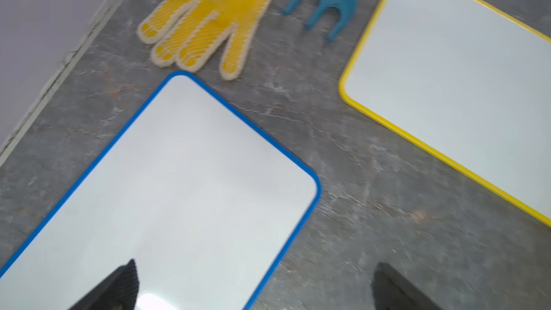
Input: In the camera image, is it false that the yellow glove isn't on the blue hand rake's right?
Output: No
Input: If crop_x is updated from the yellow glove's center x to the blue hand rake's center x, does the crop move toward the right or left?
Output: Right
